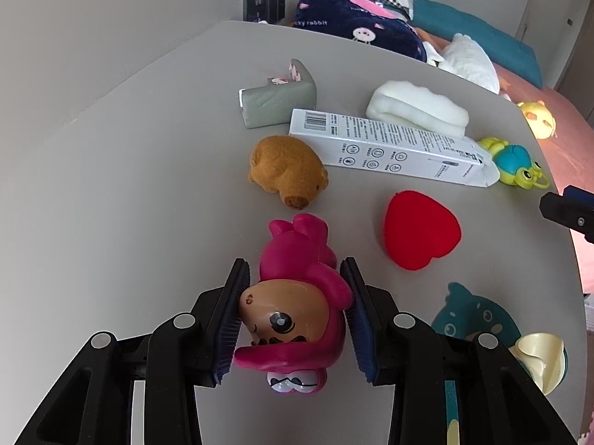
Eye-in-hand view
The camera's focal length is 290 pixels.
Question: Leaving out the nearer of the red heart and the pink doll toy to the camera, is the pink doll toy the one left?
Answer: No.

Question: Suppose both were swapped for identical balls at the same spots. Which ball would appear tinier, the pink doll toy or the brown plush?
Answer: The brown plush.

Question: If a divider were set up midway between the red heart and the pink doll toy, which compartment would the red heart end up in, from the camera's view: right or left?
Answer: Right.

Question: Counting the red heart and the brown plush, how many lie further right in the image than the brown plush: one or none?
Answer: One.

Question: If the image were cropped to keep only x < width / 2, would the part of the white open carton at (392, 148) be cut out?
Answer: Yes.

